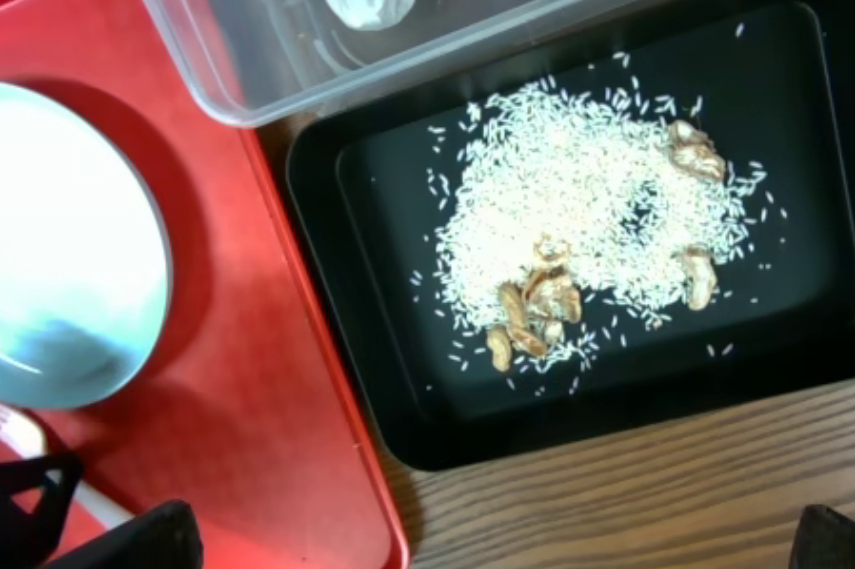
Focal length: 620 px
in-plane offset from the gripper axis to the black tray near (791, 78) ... 6 in right, then 2 in up
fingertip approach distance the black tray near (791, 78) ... 9 in
